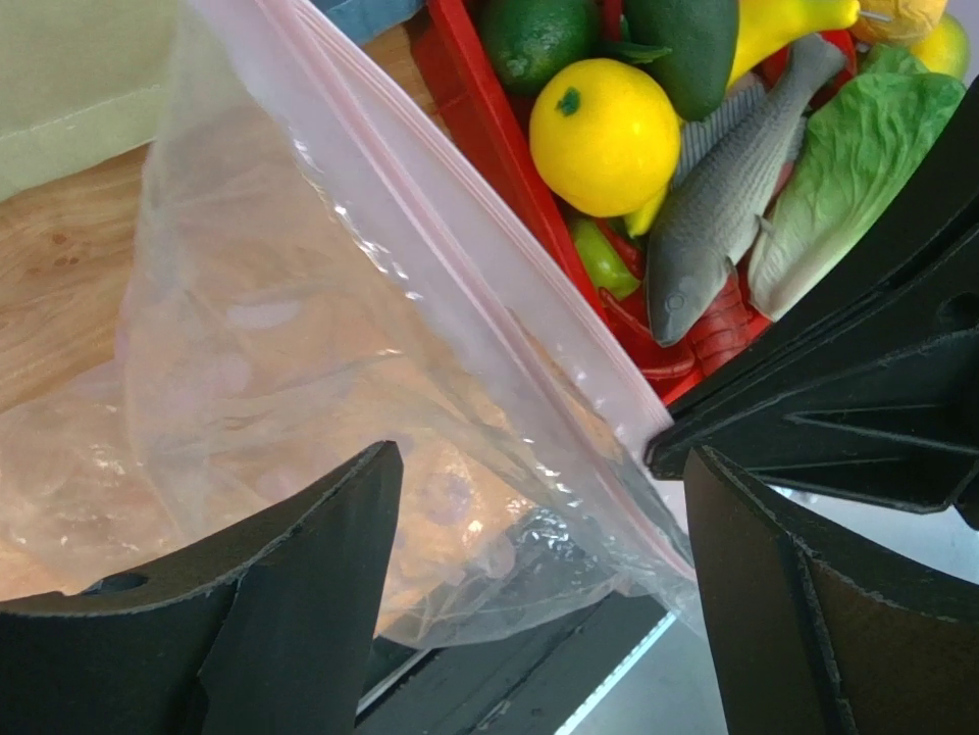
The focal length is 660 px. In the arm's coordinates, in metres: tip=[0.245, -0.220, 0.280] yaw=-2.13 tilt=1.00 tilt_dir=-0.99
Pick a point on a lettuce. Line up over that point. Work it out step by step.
Lettuce: pixel (874, 129)
Spot straight below the gripper: (284, 404)
Gap right in the image ≈ 0.281 m
Gap up in the image ≈ 0.160 m
Image right, in the arm's axes = (cos(yaw), sin(yaw)) = (cos(-2.13), sin(-2.13)) = (-0.531, -0.848)
Image up, in the arm's axes = (-sin(yaw), cos(yaw)) = (0.848, -0.531)
Move = gap right × image right + gap up × image up = 0.281 × (-0.531, -0.848) + 0.160 × (0.848, -0.531) = (-0.014, -0.323) m
Target = tip + move = (0.245, -0.220) + (-0.014, -0.323) = (0.231, -0.543) m
Distance to move = √((-0.014)² + (-0.323)²) = 0.323 m
Lined up before moving (within 0.02 m)? 0.323 ≥ 0.02, so no
